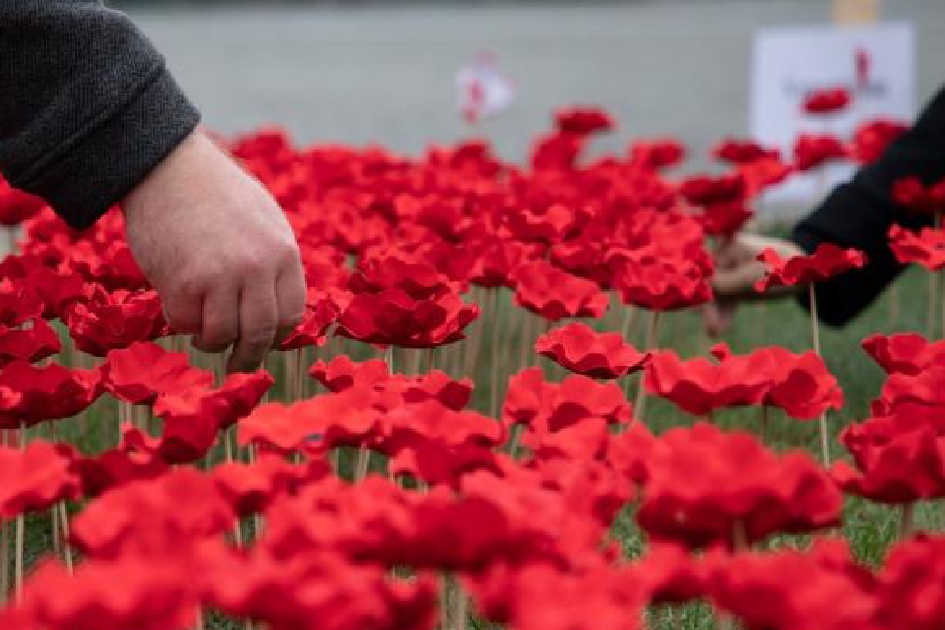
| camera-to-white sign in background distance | 3.2 m |
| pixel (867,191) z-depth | 2.3 m |
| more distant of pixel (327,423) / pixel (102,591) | Pixel (327,423) |
